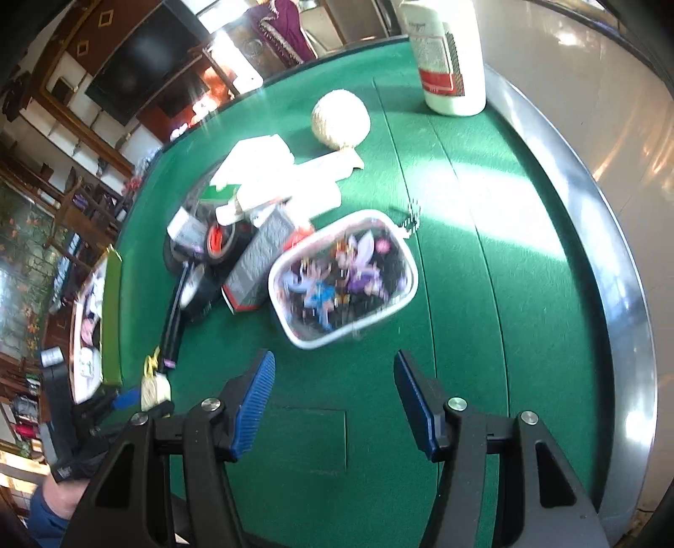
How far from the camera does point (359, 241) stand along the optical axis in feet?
0.531

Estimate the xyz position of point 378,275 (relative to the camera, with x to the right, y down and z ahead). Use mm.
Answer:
(27, -7, 159)

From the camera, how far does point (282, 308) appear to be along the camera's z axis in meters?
0.173

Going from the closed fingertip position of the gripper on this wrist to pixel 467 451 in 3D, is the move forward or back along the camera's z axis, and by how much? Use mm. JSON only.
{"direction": "back", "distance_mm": 77}

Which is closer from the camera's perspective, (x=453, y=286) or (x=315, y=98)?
(x=453, y=286)

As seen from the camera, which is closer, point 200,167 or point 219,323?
point 219,323

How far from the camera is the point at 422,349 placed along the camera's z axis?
0.161 metres

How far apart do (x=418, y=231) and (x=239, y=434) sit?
0.596ft

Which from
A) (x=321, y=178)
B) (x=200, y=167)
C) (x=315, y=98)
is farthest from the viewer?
(x=200, y=167)

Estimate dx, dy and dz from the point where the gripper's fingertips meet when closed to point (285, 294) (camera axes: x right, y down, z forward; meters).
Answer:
(-0.034, -0.031, 0.044)

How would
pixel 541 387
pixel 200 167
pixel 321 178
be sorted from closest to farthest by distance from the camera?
1. pixel 541 387
2. pixel 321 178
3. pixel 200 167

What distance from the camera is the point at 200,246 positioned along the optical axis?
29.1 cm

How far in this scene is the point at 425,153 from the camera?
21.9 centimetres

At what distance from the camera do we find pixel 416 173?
0.214 metres

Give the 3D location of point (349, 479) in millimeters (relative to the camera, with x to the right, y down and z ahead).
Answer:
(11, 134, 144)

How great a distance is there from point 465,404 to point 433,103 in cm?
30.3

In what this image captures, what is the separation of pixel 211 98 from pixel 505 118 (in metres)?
2.463

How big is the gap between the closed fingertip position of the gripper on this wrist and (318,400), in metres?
0.067

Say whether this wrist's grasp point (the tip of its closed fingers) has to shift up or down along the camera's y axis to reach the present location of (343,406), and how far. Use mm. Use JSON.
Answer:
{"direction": "down", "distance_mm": 47}

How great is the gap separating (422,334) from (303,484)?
14.4 cm

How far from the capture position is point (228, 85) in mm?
817

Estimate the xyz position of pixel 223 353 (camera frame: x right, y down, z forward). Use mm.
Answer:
(-105, 64, 225)

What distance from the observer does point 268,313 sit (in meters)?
0.220

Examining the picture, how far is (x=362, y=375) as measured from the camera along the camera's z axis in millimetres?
170

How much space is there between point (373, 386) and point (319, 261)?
9.1 centimetres

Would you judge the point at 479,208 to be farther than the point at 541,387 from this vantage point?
Yes

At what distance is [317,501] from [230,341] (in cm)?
16.1
